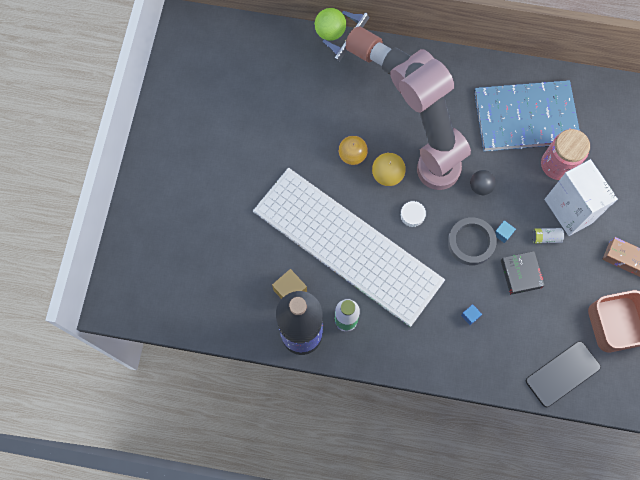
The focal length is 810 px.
Q1. Tell me the distance between the bottle @ x=346, y=315 and the box @ x=580, y=197.
(A) 141 cm
(B) 54 cm
(C) 228 cm
(D) 87 cm
A1. B

Q2. Where along the depth axis is the box @ x=580, y=197, counting from the camera?
(A) 167 cm
(B) 302 cm
(C) 543 cm
A2. A

Q3. What distance is there between the cube @ x=504, y=231 and pixel x=408, y=78?
(A) 26 cm
(B) 42 cm
A3. B

Q4. At what distance from the camera does the bin @ x=616, y=321 appear?
(A) 176 cm
(B) 385 cm
A4. A

Q5. Give the 3D distance separating pixel x=183, y=347 and the bin @ x=616, y=321.
(A) 94 cm
(B) 56 cm
A5. A

